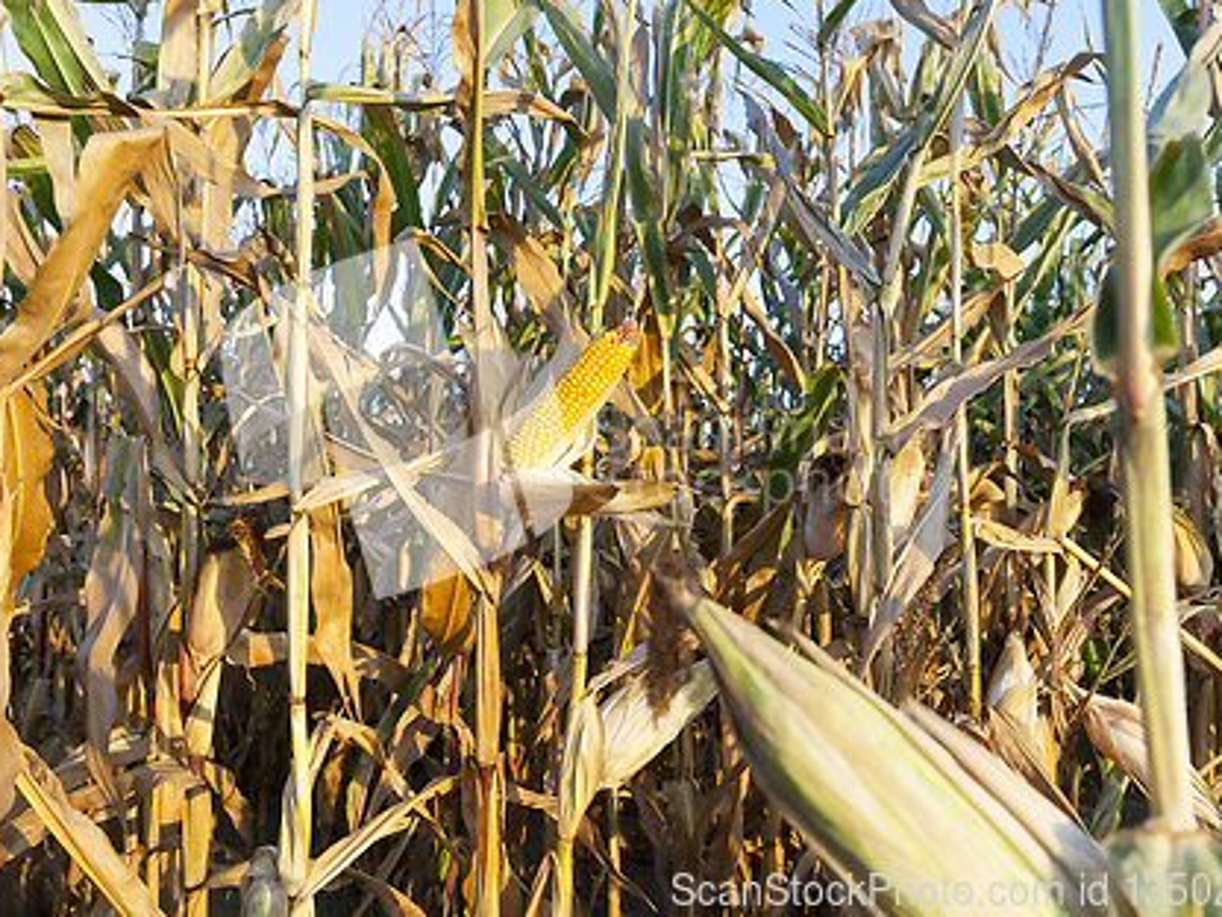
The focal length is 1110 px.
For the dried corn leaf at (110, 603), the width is 5.2 centimetres.
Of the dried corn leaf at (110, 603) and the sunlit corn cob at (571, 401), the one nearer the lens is the sunlit corn cob.
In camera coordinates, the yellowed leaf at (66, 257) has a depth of 78.0 centimetres.
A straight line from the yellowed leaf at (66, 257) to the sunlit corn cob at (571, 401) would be 38.1 centimetres long.
